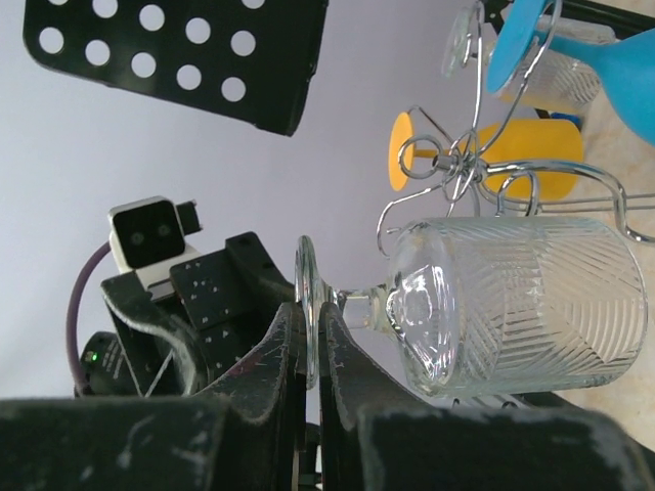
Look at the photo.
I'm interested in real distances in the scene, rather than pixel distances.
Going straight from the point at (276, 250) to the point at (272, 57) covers 0.419 m.
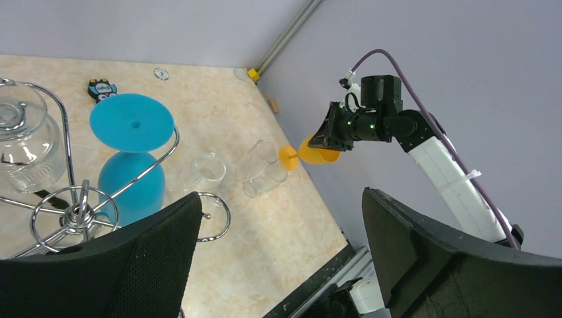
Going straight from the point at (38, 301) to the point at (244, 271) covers 0.633 m.
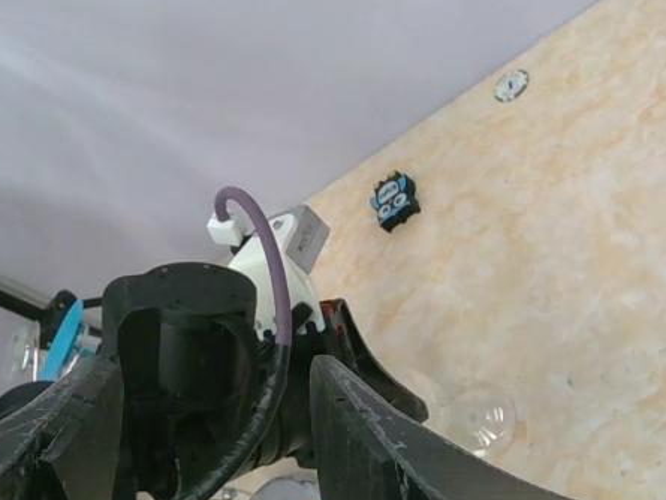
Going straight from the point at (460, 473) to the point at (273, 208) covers 0.888 m.
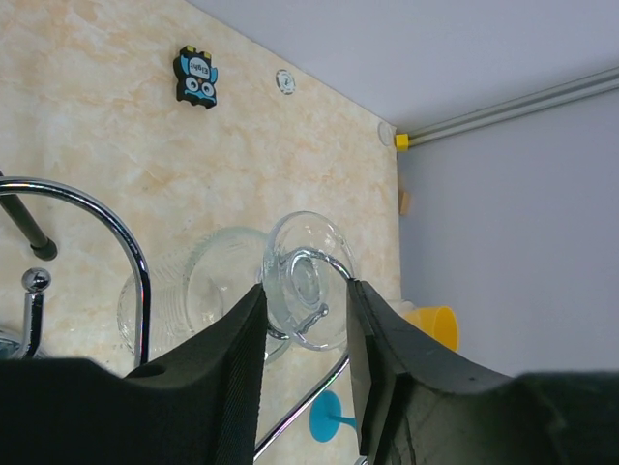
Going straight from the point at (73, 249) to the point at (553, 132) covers 0.798 m.
